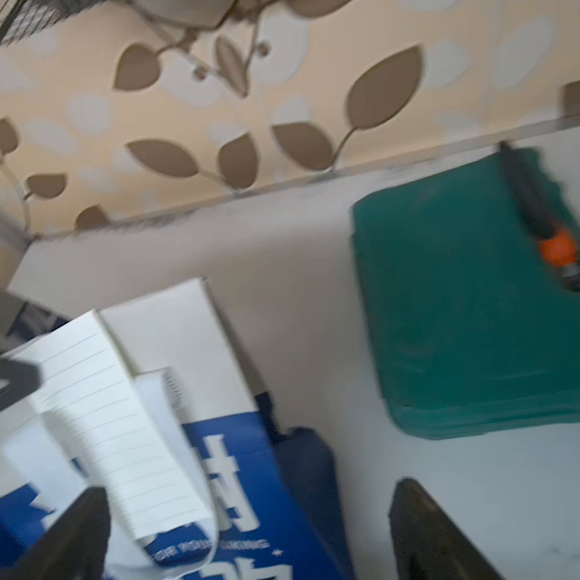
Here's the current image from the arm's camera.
**Question:** How far off is the green case located at x=499, y=350 from the hand's fingertips?
**Answer:** 28.4cm

